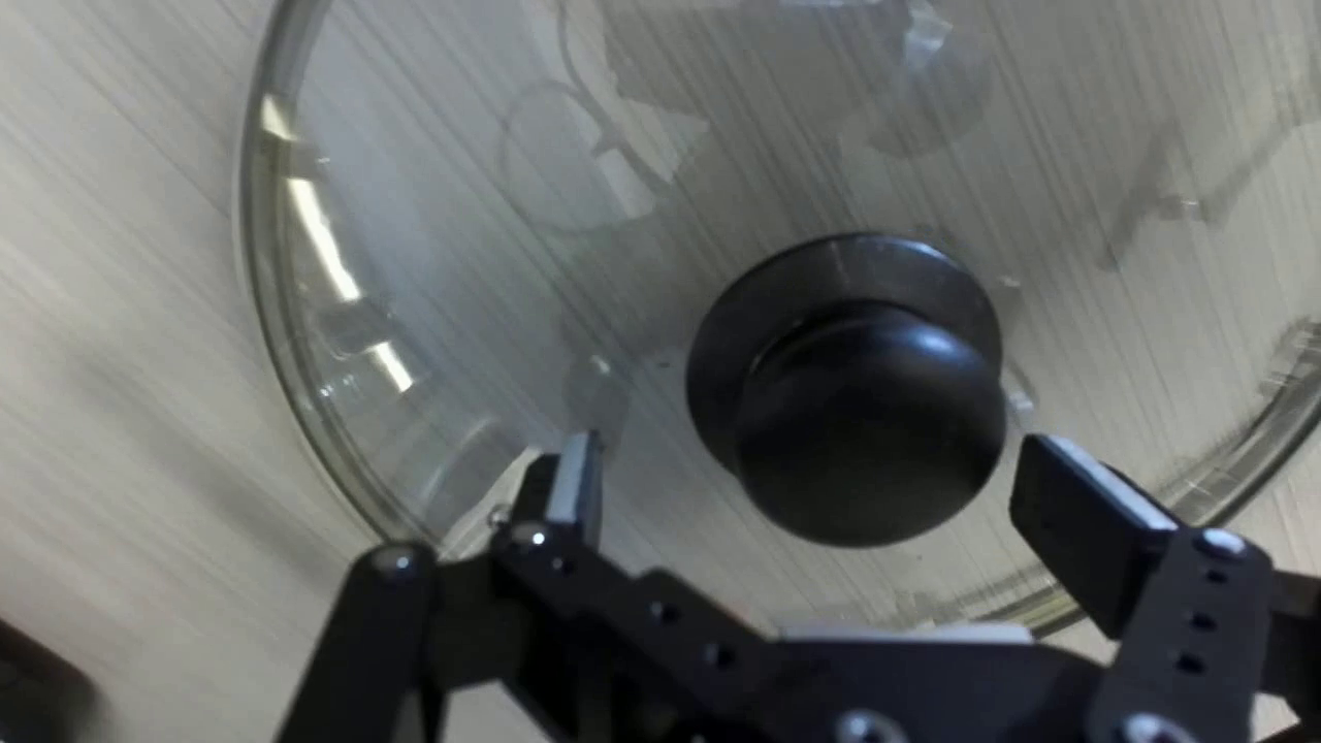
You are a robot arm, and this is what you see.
Q1. To line the black knob at pixel (846, 400) up horizontally with the lid at pixel (534, 163) in the image, which way should it not slide, right or left?
A1. Right.

Q2. Would pulling the black knob at pixel (846, 400) toward the lid at pixel (534, 163) mean dragging it to the right in the image?
A2. No.

